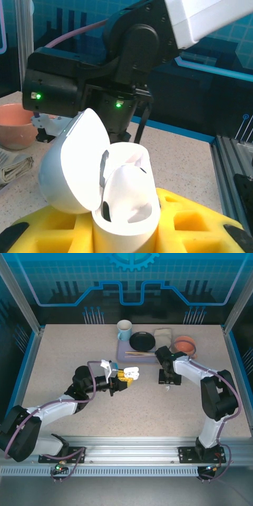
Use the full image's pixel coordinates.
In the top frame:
camera to the white charging case at (128, 211) distance pls Answer: Its depth is about 63 mm.
In this image, which is closer: the point at (221, 121) or the point at (121, 120)? Answer: It's the point at (121, 120).
the depth at the point at (179, 215)? Answer: Depth: 67 mm.
What's the depth to the point at (17, 43)? Answer: Estimated at 703 mm.
How far is the point at (242, 174) from where the picture was taken? Answer: About 529 mm.
Work out how far the point at (193, 104) is from the camera's viewpoint. Answer: Approximately 683 mm.
If I'm looking through this camera, how far away is the point at (78, 124)? Answer: 75 mm.
Find the real distance, not the image one, between the point at (121, 120) and the white charging case at (128, 211). Answer: Estimated: 178 mm.
